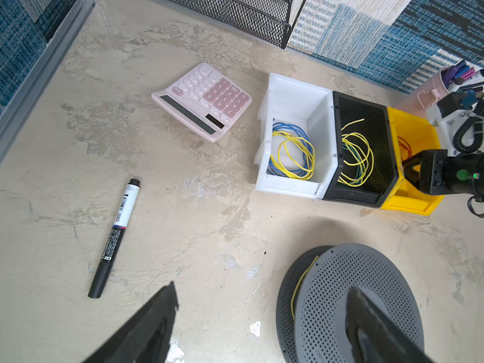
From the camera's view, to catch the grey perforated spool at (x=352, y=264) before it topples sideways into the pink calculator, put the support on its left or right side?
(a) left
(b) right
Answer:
(a) left
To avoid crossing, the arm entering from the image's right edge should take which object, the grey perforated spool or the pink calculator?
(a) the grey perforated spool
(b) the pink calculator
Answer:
(a) the grey perforated spool
